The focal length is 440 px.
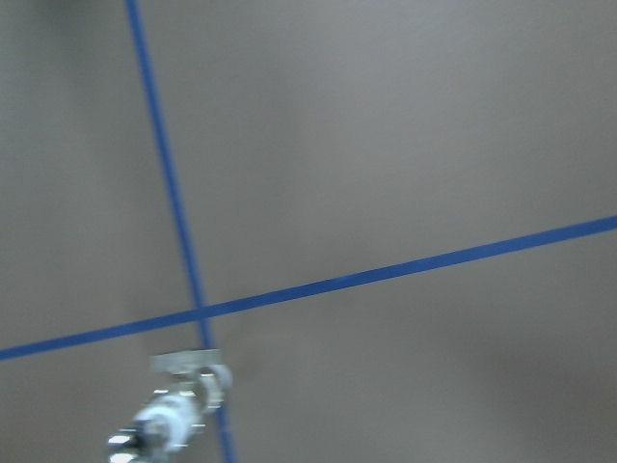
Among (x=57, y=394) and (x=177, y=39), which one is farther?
(x=57, y=394)

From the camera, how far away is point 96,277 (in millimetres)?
398

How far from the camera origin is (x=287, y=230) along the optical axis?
0.372 meters

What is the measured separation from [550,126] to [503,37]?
7.8 centimetres

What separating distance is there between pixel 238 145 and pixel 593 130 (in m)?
0.277

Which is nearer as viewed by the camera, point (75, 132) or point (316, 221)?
point (316, 221)

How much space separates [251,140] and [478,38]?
196 mm

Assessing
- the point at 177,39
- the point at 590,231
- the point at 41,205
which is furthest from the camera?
the point at 41,205

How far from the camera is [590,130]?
33.6 cm

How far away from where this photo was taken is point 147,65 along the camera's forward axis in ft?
1.248

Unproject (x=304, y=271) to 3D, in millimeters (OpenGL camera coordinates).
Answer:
(-4, -35, -372)

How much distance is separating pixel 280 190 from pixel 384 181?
0.281 ft

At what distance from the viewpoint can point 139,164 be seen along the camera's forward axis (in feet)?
1.267

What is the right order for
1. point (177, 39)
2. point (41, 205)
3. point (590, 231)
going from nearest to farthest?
point (590, 231)
point (177, 39)
point (41, 205)

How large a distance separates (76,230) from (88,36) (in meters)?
0.170

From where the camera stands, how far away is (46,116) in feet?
1.298

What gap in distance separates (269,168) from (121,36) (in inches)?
6.78

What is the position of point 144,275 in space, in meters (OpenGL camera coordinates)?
(-0.145, -0.040, -0.391)

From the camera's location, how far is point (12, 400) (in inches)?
16.38

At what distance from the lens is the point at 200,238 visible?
383 millimetres

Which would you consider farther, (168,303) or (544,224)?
(168,303)

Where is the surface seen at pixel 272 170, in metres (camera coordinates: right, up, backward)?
(-0.030, 0.050, -0.371)

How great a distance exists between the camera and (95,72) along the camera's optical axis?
0.387 metres
